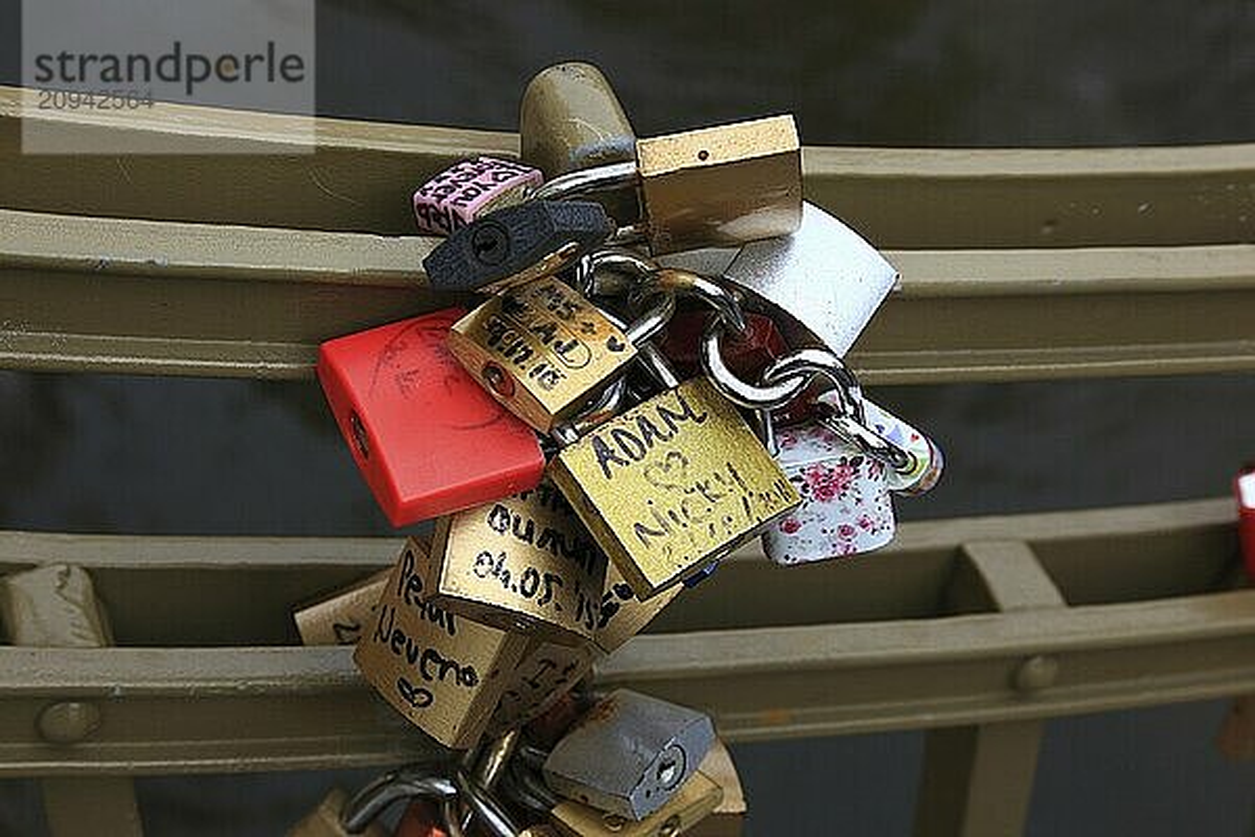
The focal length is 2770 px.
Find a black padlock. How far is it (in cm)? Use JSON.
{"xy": [517, 245], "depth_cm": 68.6}
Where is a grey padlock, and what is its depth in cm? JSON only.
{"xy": [804, 279], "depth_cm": 72.7}
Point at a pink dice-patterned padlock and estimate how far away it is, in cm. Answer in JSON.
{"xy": [471, 193], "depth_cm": 73.4}
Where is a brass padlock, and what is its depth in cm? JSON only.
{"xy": [708, 185], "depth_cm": 70.5}
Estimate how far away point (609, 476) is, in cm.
70.4
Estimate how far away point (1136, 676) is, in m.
0.931
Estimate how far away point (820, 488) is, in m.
0.750
